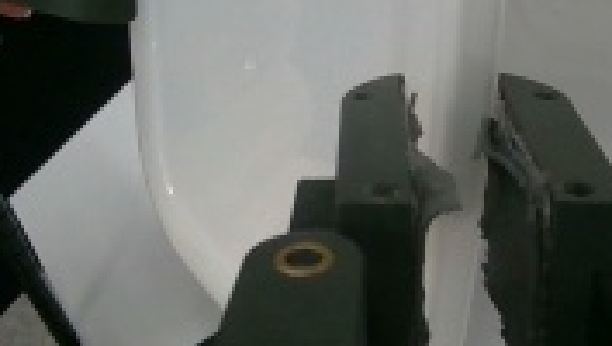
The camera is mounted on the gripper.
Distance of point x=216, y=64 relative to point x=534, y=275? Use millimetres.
117mm.
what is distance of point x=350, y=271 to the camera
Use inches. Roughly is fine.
3in.
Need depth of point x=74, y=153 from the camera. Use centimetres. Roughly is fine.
54cm.
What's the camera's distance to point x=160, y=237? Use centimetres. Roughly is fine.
44cm.
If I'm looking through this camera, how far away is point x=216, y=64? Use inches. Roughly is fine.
7in.
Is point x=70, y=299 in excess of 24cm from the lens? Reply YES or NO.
YES.
